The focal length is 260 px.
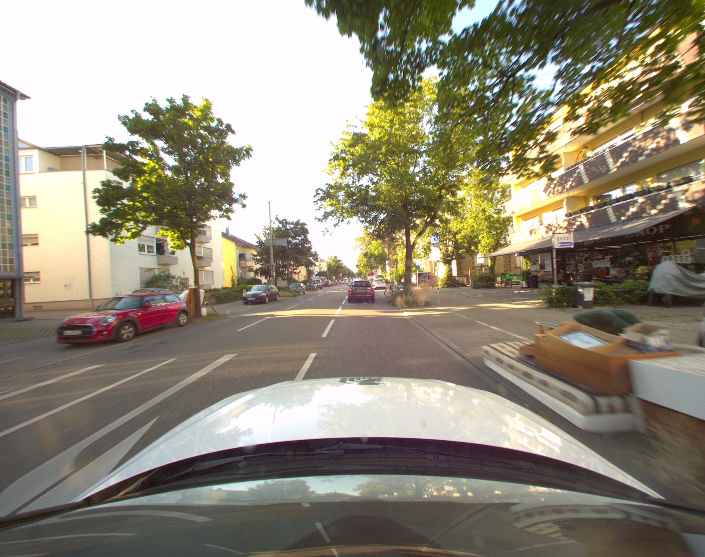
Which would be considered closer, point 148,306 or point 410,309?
point 148,306

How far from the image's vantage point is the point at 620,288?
9.71m

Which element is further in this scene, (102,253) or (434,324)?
(102,253)

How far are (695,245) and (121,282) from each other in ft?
127

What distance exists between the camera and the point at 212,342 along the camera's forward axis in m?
6.98

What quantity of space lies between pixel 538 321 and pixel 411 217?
38.1ft

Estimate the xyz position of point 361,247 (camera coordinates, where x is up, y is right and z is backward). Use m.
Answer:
(7.48, 1.13, -68.04)

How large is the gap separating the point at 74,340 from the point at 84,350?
72 centimetres

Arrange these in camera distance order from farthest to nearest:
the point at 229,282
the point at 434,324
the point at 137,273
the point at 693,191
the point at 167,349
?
the point at 229,282, the point at 137,273, the point at 693,191, the point at 434,324, the point at 167,349

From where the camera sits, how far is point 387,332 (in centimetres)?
739

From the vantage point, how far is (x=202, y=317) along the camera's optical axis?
12.7 metres

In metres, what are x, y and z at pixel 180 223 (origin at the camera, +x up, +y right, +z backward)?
(2.21, -7.43, -11.05)

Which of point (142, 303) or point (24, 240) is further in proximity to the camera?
point (24, 240)

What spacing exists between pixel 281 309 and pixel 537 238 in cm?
1795

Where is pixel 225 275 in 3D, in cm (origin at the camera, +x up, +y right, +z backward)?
(27, -2010, -4033)

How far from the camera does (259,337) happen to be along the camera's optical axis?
23.7 feet

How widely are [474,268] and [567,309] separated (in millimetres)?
26500

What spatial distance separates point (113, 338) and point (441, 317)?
1030 cm

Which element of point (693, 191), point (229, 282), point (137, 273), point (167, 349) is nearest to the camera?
point (167, 349)

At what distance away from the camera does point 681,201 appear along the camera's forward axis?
10348 millimetres

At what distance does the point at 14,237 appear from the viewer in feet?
45.5

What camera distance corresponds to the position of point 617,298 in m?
9.68

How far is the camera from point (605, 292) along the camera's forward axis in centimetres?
963
